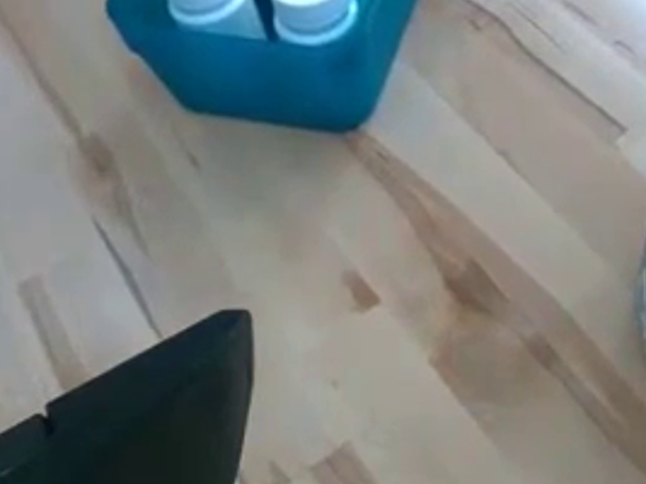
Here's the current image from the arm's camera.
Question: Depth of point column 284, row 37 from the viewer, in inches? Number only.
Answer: 14.4

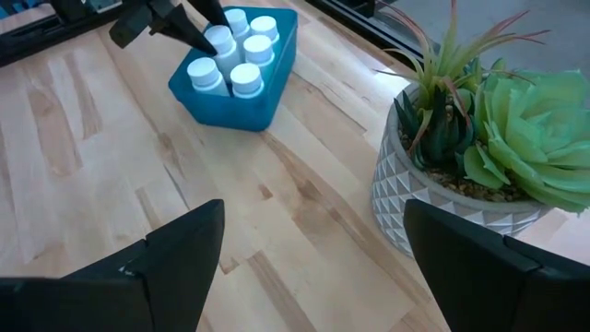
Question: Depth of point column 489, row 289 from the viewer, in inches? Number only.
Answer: 2.7

